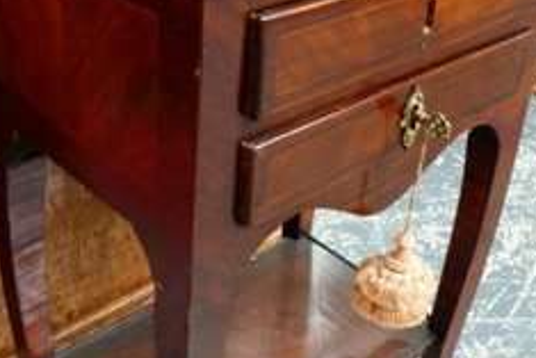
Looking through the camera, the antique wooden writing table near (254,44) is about 86.1 centimeters away.
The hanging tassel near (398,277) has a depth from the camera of 112.9 centimeters.
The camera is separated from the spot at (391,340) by 129.2 centimeters.
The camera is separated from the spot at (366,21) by 92.8 centimeters.
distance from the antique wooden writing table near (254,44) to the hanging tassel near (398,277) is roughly 34.0 centimeters
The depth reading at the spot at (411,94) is 101.3 centimeters.
